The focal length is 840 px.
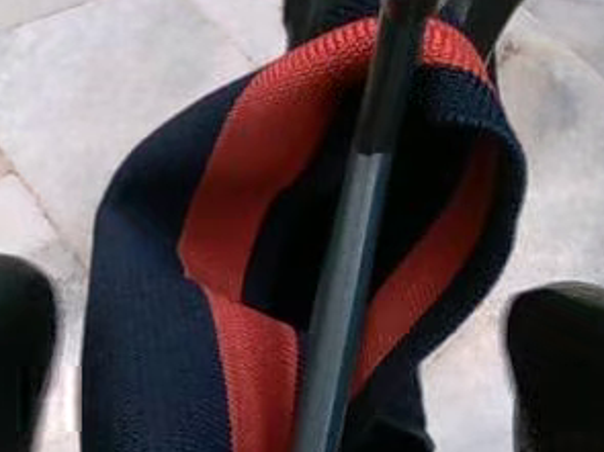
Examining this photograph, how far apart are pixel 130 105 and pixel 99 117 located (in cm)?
4.1

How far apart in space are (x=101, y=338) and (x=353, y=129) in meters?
0.040

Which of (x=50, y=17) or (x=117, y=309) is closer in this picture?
(x=117, y=309)

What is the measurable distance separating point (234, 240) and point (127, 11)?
1.051 metres

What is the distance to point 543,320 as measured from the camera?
0.092m

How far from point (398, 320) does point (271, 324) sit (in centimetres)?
1.9

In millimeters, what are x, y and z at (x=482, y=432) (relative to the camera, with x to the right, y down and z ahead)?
(178, 207, 835)

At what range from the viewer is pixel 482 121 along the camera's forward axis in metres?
0.095

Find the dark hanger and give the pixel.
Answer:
(347, 268)

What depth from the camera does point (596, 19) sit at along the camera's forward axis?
107.5 centimetres

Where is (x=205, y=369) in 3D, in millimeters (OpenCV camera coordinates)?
(-11, 17, 94)

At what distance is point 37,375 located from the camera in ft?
0.283

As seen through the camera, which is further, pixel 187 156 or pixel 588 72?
pixel 588 72

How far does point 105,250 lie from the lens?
0.108m

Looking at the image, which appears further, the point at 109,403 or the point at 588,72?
the point at 588,72

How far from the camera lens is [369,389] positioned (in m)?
0.116

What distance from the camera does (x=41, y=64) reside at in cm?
105.0

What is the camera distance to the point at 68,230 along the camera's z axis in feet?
3.078
